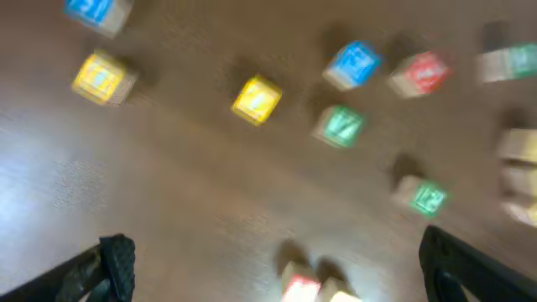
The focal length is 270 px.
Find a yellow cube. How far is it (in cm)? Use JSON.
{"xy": [260, 96], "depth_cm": 24.9}
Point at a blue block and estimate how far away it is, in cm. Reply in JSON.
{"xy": [90, 16], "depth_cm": 22.7}
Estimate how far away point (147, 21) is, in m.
0.261
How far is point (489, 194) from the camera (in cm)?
31.7
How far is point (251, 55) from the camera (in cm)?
27.4
